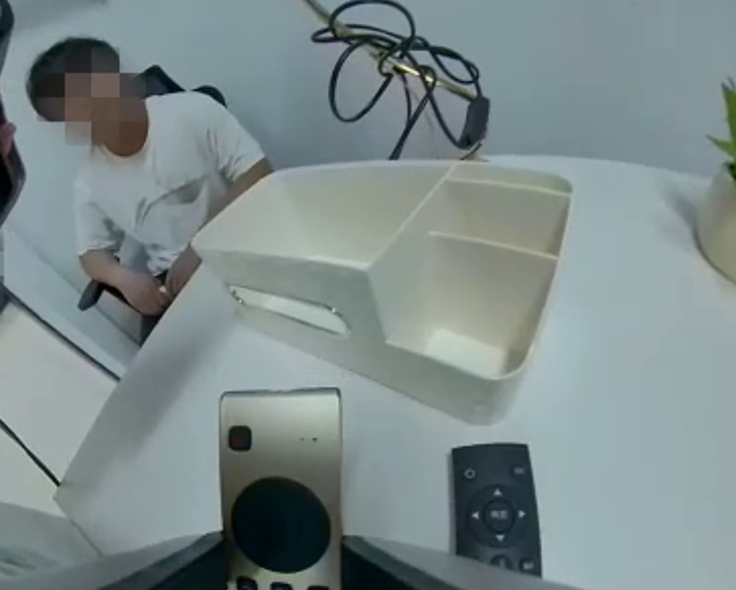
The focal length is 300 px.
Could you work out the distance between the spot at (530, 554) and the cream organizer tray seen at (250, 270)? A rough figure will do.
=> about 23 centimeters
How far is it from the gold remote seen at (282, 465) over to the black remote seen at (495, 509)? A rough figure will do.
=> about 11 centimeters
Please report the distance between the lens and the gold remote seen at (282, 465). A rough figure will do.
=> about 9 centimeters
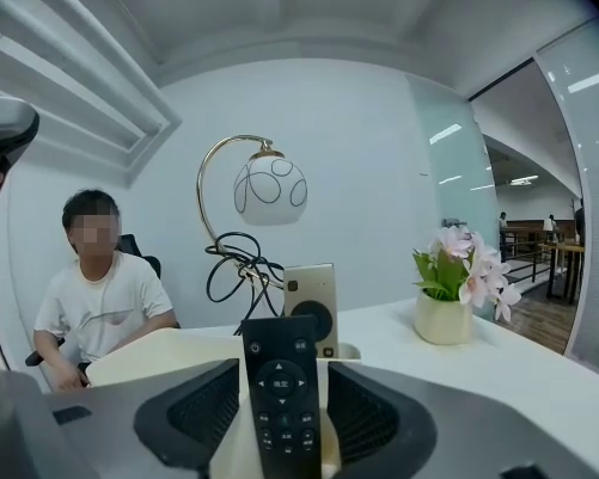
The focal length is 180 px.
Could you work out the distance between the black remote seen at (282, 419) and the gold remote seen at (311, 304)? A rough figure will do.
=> about 8 centimeters
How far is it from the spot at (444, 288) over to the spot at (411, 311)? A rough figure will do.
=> about 18 centimeters
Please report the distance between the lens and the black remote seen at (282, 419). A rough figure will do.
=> about 8 centimeters
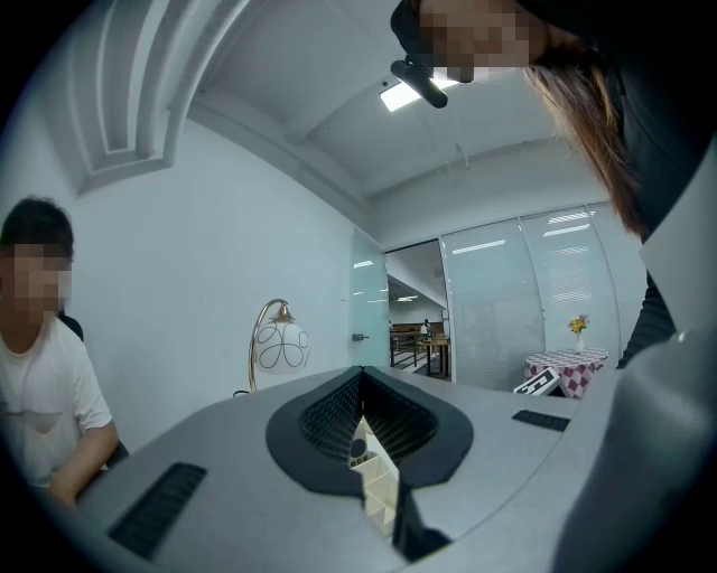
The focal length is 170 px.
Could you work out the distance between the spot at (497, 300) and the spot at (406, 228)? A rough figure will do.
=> about 170 centimeters
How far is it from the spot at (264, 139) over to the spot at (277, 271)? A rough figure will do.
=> about 157 centimeters
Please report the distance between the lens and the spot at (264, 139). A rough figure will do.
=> about 137 centimeters
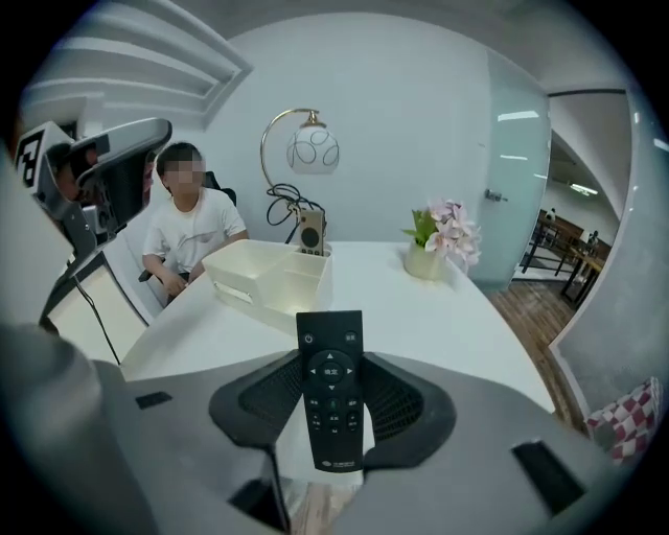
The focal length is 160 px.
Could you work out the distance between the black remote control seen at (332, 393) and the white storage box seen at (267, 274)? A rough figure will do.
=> about 18 centimeters
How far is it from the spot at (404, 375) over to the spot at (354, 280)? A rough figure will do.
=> about 31 centimeters
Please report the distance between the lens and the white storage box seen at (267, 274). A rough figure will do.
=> about 22 centimeters
